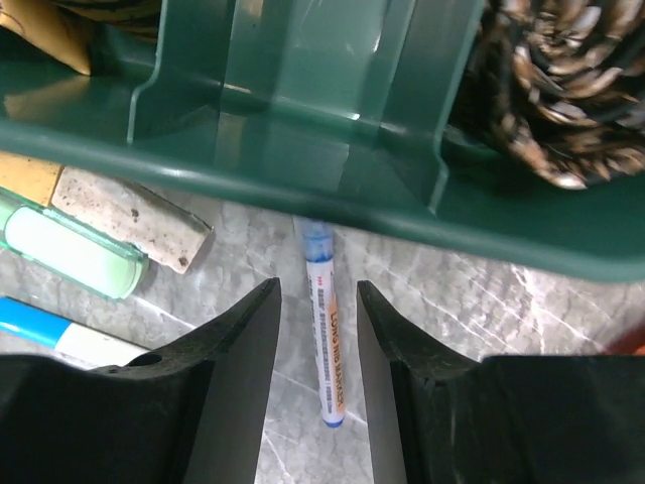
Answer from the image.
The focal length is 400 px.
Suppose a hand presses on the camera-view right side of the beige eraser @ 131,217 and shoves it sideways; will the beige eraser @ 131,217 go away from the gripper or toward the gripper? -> Away from the gripper
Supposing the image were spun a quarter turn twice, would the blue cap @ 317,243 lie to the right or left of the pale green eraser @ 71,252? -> Left
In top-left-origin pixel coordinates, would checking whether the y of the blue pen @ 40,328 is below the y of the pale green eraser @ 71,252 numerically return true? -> No
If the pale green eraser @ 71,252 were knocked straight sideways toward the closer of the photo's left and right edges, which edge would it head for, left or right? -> Left
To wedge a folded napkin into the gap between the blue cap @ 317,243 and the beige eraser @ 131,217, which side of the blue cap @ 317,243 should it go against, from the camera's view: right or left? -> Left
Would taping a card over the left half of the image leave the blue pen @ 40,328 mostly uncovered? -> No
